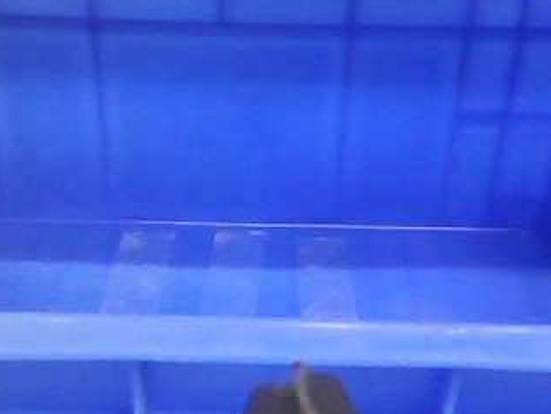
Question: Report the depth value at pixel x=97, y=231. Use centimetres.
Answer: I'd estimate 49cm.

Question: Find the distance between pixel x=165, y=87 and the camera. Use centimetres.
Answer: About 46cm from the camera.

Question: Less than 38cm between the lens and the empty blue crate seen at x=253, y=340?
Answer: yep

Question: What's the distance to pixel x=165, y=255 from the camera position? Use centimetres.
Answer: I'd estimate 47cm.

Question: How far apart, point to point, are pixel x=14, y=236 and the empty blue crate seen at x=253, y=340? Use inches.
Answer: 14in

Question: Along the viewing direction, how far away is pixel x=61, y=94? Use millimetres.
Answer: Estimated at 464mm.

